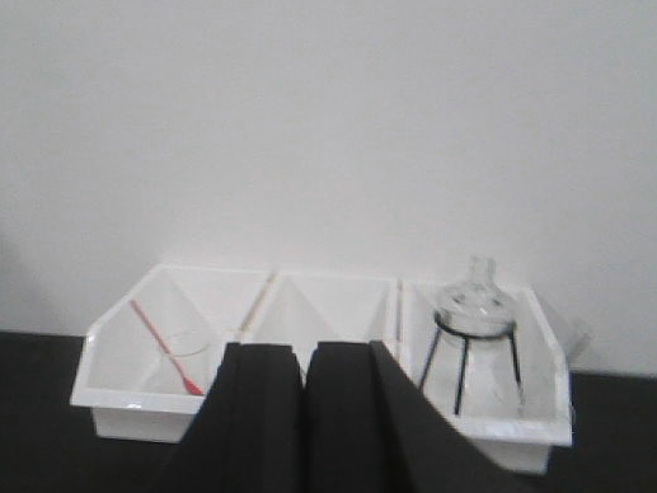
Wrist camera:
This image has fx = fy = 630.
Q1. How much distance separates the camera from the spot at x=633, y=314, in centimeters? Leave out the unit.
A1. 73.8

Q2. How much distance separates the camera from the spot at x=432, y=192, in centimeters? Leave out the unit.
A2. 71.7

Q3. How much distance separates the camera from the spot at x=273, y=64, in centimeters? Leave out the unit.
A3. 69.1

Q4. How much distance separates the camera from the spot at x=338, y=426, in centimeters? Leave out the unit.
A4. 9.4

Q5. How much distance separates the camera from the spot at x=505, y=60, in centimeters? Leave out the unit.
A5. 66.2

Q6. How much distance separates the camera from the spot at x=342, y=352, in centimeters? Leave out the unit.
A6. 11.3

